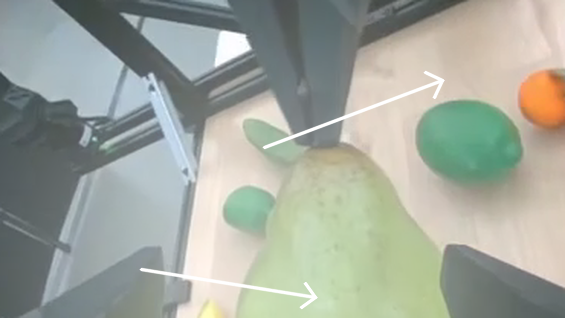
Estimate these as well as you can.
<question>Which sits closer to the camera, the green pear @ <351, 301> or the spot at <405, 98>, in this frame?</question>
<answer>That's the green pear @ <351, 301>.</answer>
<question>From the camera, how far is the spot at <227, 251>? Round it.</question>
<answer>Depth: 54 centimetres.</answer>
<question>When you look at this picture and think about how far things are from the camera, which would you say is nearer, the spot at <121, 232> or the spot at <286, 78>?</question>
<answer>Should be the spot at <286, 78>.</answer>
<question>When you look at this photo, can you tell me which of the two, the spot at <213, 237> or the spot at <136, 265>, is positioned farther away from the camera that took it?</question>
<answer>That's the spot at <213, 237>.</answer>
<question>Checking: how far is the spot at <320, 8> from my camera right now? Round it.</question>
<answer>Maybe 14 centimetres.</answer>
